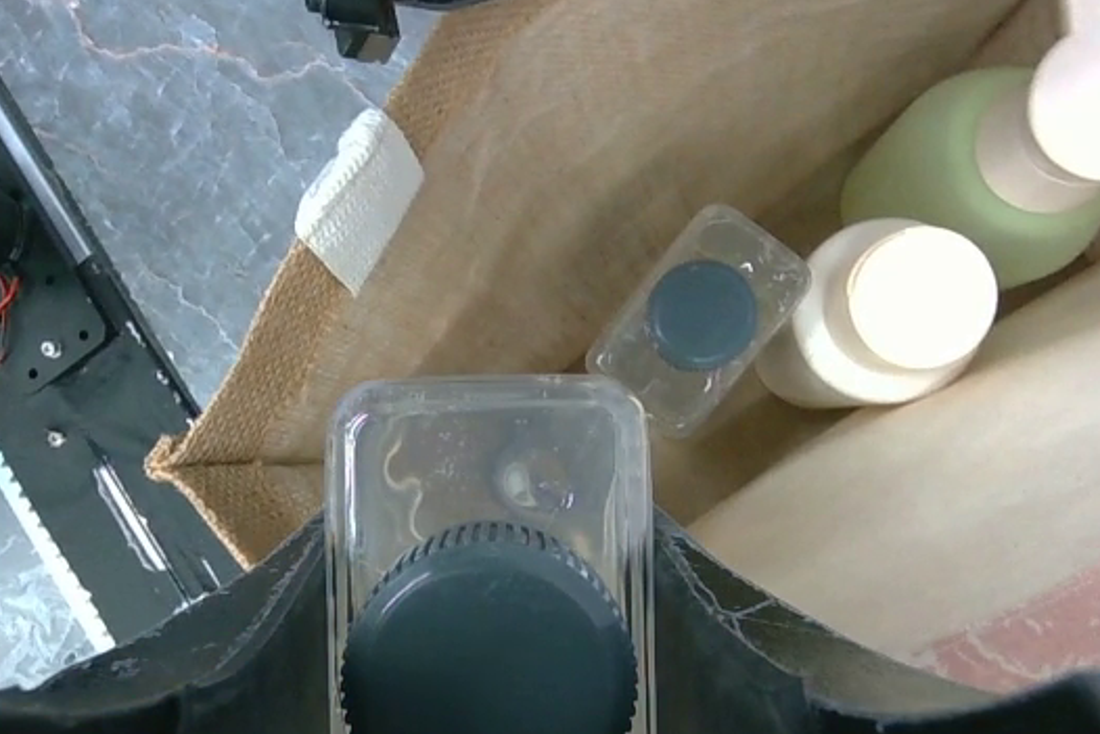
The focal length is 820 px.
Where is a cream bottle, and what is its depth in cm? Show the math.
Position in the image: (896, 310)
Edges: (840, 406), (934, 227)
Apparent span = sqrt((934 - 840)**2 + (406 - 227)**2) = 202 px
Actual span ~ 7.1 cm
Depth = focal length * actual span / apparent span = 820 * 7.1 / 202 = 28.8 cm
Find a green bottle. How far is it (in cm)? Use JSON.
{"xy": [1009, 157], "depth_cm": 25.9}
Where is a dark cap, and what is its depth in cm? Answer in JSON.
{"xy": [488, 666], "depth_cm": 10.2}
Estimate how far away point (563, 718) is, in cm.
10.2
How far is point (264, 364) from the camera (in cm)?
20.3
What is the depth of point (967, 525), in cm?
22.2
